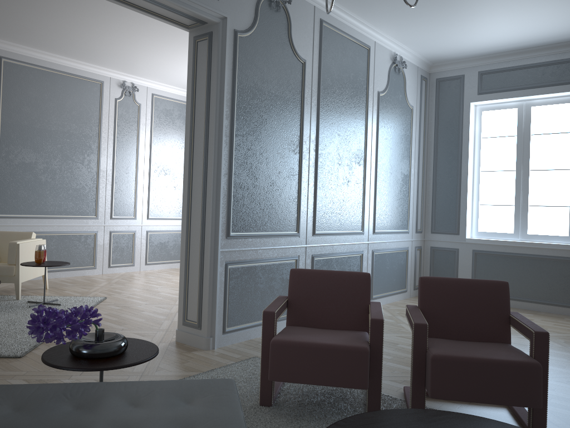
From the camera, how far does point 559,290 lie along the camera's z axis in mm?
5001

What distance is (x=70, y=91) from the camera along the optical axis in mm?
6250

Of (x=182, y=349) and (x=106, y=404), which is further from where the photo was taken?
(x=182, y=349)

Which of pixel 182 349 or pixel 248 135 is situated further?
pixel 248 135

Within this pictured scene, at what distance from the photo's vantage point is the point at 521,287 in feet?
17.1

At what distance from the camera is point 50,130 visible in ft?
19.9

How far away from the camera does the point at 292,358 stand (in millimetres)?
2212

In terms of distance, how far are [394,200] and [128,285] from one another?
3234mm

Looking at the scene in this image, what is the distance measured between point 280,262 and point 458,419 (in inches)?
88.1

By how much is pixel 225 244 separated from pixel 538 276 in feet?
11.6

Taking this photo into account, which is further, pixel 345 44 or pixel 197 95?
pixel 345 44

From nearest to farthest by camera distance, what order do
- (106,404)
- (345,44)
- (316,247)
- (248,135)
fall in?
(106,404) < (248,135) < (316,247) < (345,44)

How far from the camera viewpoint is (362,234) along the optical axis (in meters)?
4.78

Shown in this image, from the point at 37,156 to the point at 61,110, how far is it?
667mm

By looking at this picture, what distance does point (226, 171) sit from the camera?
3375 mm

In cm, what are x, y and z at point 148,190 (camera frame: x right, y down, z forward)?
(-198, -22, 719)

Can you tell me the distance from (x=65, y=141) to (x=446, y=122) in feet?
15.4

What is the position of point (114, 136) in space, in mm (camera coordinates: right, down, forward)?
(-2328, -942, 6735)

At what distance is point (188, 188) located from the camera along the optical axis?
343 cm

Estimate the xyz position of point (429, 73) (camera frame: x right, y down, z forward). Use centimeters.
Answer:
(174, -158, 594)

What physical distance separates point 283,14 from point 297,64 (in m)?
0.39

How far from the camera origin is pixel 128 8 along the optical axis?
10.2ft

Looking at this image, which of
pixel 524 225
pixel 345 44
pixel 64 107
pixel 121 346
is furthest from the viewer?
pixel 64 107
